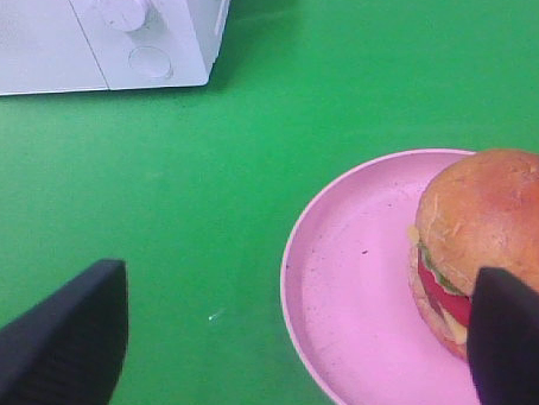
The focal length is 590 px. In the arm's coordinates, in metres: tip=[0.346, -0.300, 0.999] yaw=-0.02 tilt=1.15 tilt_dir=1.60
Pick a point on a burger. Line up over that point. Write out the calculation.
Burger: pixel (517, 232)
Going straight down, the gripper lands: below the picture
Gap right in the picture: about 0.089 m
Gap up in the picture: about 0.102 m
Picture right, in the arm's axes = (cos(yaw), sin(yaw)) = (cos(-0.02), sin(-0.02)) = (1.000, -0.020)
Picture up, in the arm's axes = (-sin(yaw), cos(yaw)) = (0.020, 1.000)
Move = gap right * picture right + gap up * picture up = 0.089 * (1.000, -0.020) + 0.102 * (0.020, 1.000) = (0.091, 0.100) m
New position = tip + move = (0.346, -0.300) + (0.091, 0.100) = (0.437, -0.200) m
Distance to move = sqrt(0.091^2 + 0.100^2) = 0.135 m
Lined up to begin with (within 0.02 m)? 0.135 >= 0.02, so no
